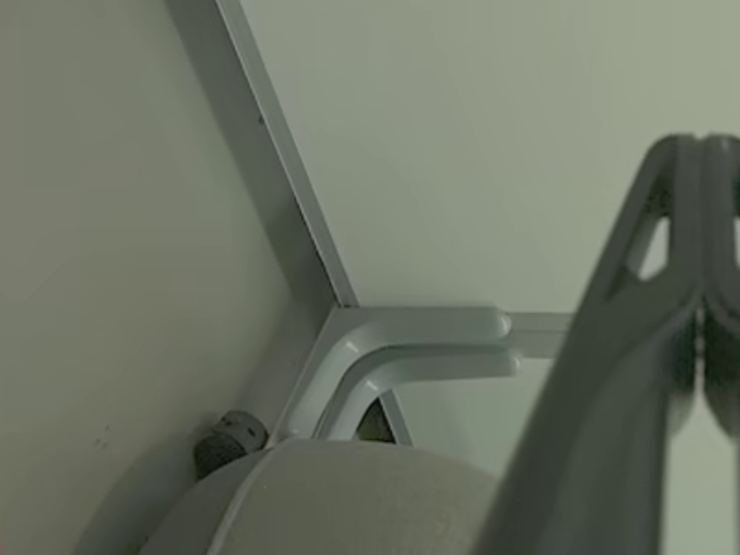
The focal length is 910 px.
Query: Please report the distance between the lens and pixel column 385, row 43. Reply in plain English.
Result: The depth is 76.7 centimetres.
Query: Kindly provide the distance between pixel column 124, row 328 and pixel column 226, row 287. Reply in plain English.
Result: It comes to 13.6 centimetres.
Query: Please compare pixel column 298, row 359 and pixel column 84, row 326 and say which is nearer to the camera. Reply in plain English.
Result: Pixel column 84, row 326 is closer to the camera.
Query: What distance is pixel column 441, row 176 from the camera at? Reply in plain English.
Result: 85.3 centimetres.
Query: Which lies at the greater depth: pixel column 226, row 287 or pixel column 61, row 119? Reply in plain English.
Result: Pixel column 226, row 287, by depth.
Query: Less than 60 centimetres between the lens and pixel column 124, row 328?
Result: No
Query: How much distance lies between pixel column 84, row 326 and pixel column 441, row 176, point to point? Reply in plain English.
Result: The distance is about 30.0 centimetres.
